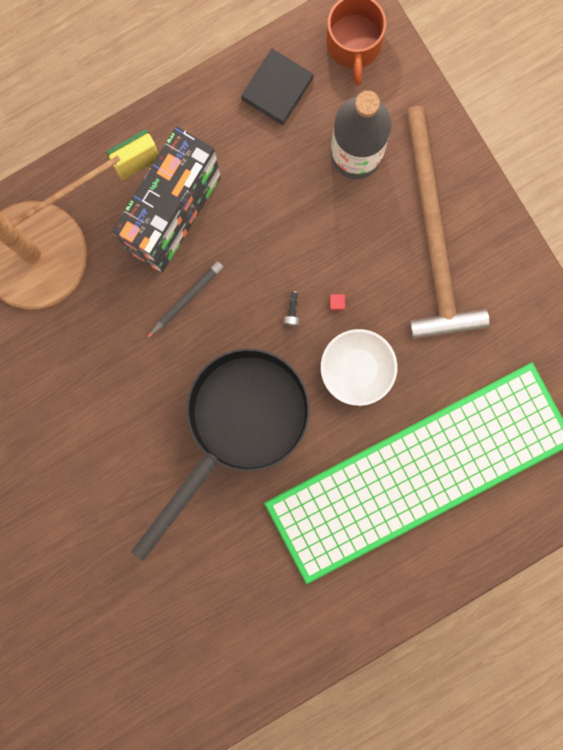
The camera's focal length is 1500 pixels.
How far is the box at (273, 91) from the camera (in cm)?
218.6
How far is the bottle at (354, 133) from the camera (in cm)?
203.8
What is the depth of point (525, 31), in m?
3.13
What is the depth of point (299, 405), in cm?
215.4
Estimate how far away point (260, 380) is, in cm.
215.7
